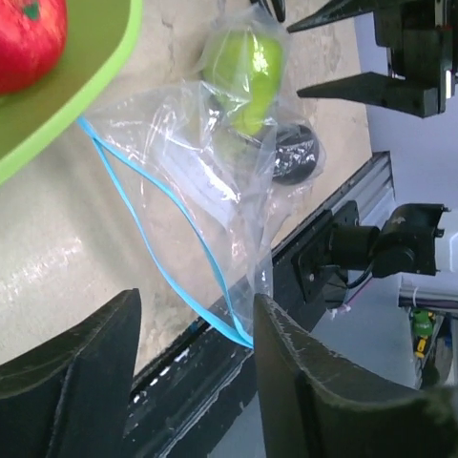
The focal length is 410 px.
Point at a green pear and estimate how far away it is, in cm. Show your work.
Pixel: (242, 69)
Endpoints: (227, 118), (253, 31)
Apparent size = √((253 - 227)² + (118 - 31)²) = 91 px
Real size ≈ 7.4 cm
Depth = focal length × real size / apparent size = 410 × 7.4 / 91 = 33.3 cm
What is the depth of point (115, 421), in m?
0.107
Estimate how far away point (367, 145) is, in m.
0.719
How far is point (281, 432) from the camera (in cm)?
8.2
